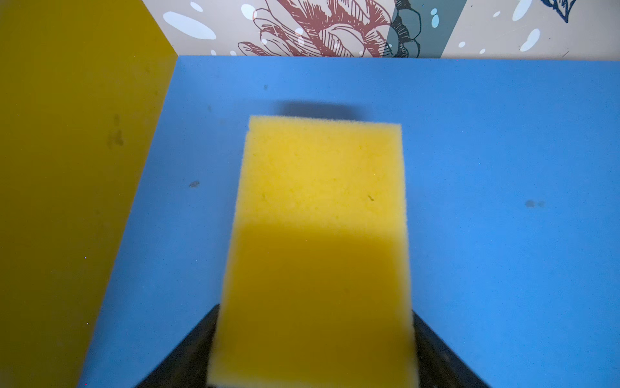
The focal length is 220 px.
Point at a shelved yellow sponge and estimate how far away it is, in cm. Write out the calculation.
Location: (318, 201)
Opposite edges: (229, 252), (408, 252)
Size in pixels = 408 − 229 = 179 px
Actual size ≈ 6.9 cm
Depth = focal length × actual size / size in pixels = 220 × 6.9 / 179 = 8.5 cm
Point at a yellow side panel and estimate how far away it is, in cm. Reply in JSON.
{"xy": [66, 184], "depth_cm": 9.2}
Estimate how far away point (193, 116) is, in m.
0.140
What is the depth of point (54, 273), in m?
0.088
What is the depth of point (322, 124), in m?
0.103
